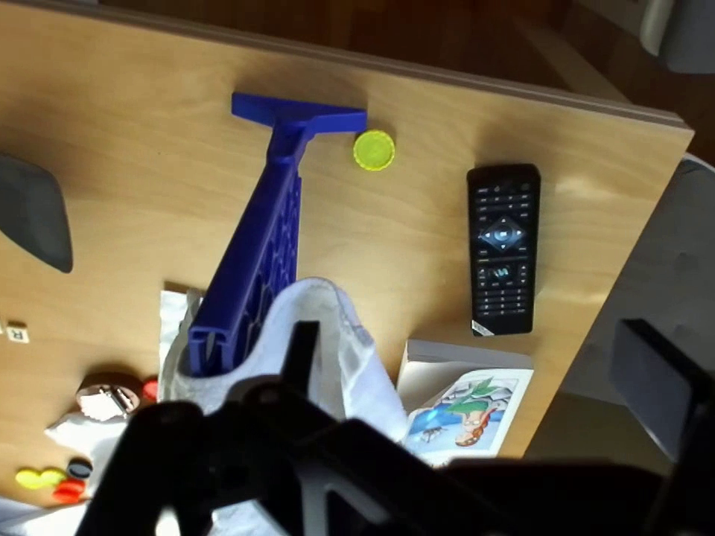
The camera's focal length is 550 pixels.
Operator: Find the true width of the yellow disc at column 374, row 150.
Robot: Approx. 3.4 cm.
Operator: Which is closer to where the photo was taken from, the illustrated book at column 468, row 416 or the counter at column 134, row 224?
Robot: The counter.
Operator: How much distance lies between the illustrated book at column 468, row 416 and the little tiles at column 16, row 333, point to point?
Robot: Approx. 47.1 cm.
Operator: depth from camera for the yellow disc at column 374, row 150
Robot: Approx. 42.6 cm.
